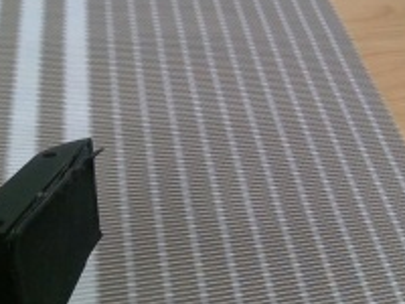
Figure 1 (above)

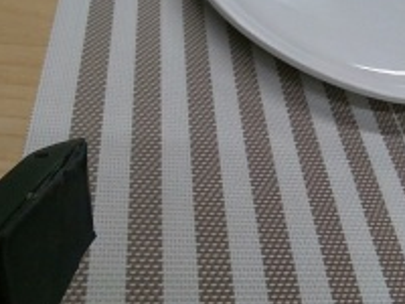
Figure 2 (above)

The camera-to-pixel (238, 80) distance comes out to 200 millimetres.
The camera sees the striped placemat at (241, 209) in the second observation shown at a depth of 160 millimetres.
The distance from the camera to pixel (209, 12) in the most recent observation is 227 millimetres.
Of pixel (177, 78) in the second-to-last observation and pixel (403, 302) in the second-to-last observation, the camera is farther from pixel (177, 78) in the second-to-last observation.
